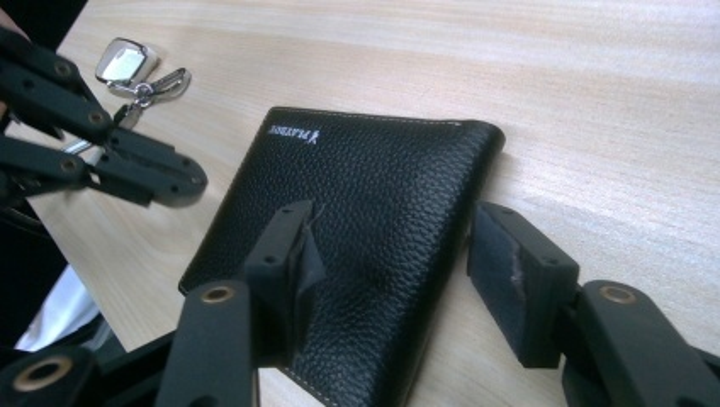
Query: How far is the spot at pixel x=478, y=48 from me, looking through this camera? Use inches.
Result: around 5.8 in
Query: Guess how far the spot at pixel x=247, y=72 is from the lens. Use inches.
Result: around 8.7 in
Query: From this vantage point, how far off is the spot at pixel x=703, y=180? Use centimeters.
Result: around 9.9 cm
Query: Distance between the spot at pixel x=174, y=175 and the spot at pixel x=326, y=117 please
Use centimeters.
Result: around 6.8 cm
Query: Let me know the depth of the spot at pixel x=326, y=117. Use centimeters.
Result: around 15.7 cm
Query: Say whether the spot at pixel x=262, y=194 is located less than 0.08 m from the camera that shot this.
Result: no
